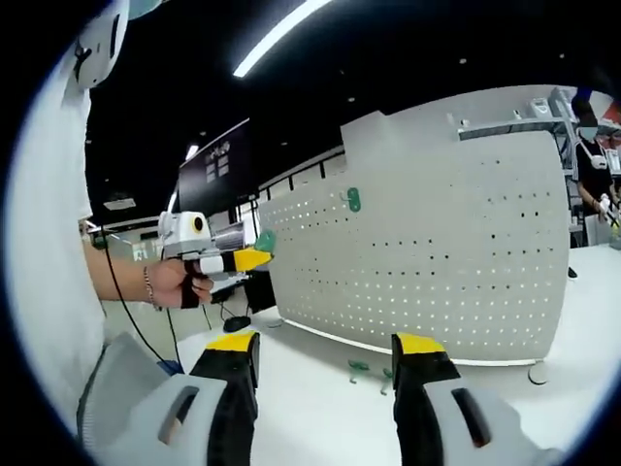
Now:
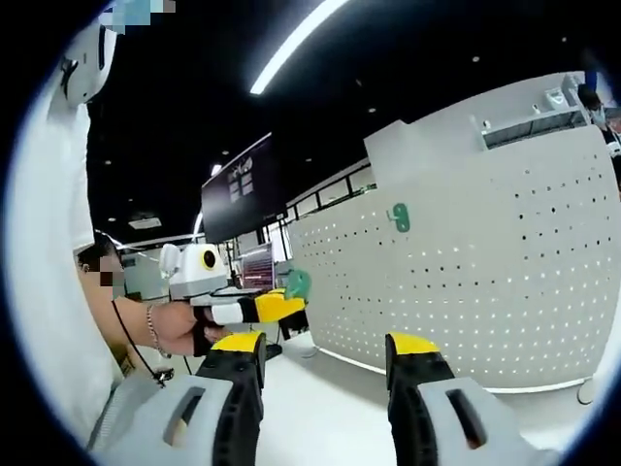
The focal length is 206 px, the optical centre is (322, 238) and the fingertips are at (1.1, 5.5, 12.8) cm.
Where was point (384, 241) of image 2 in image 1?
[341, 220]
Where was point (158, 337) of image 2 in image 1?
[153, 290]
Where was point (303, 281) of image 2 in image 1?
[270, 239]
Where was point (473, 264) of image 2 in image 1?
[431, 254]
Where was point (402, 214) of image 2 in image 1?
[354, 196]
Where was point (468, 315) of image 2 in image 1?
[424, 300]
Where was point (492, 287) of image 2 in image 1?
[448, 277]
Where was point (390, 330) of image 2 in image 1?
[355, 310]
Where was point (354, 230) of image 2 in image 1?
[316, 209]
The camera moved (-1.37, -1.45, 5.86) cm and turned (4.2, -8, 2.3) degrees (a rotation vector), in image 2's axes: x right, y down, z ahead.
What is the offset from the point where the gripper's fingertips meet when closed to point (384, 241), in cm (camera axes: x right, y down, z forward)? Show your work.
Same point in image 1: (341, 220)
Lens distortion: too large to triangulate
Depth by eye ≈ 33.3 cm
Right of the camera ≈ 10.5 cm
Down from the camera ≈ 0.4 cm
From the fingertips = (right, down, depth) − fingertips = (10.5, 0.4, 33.3) − (1.1, 5.5, 12.8) = (9.4, -5.1, 20.5) cm
Between the fingers? no
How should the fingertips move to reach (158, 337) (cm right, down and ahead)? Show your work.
Same point in image 1: (153, 290)
Lens distortion: too large to triangulate
Depth by eye ≈ 17.4 cm
Right of the camera ≈ -20.6 cm
Down from the camera ≈ 12.4 cm
From the fingertips = (right, down, depth) − fingertips = (-20.6, 12.4, 17.4) − (1.1, 5.5, 12.8) = (-21.7, 6.9, 4.6) cm
Between the fingers? no
